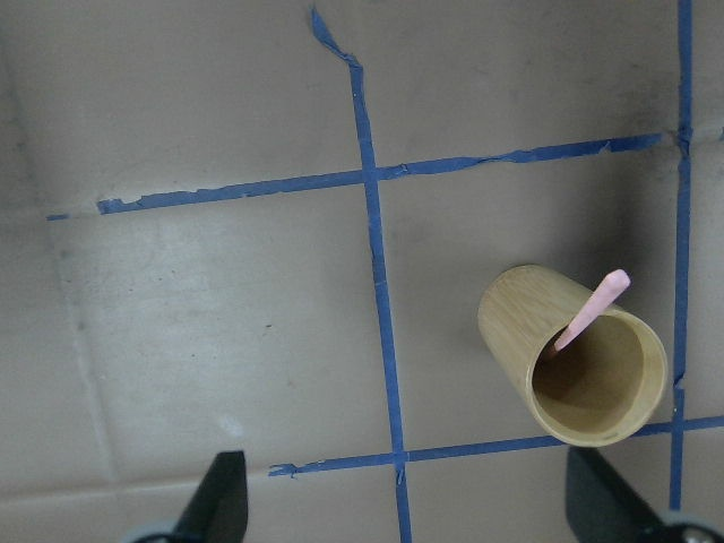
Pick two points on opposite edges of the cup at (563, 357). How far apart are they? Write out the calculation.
Physical size ≈ 13.8 cm
Endpoints: (479, 309), (653, 410)
Apparent size = √((653 - 479)² + (410 - 309)²) = 201 px
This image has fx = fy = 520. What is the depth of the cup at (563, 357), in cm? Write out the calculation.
Depth = focal length · physical size / apparent size = 520 · 13.8 / 201 = 35.7 cm
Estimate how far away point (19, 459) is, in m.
0.445
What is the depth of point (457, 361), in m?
0.426
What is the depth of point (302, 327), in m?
0.420
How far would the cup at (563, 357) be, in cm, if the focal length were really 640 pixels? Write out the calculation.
Depth = focal length · physical size / apparent size = 640 · 13.8 / 201 = 43.9 cm
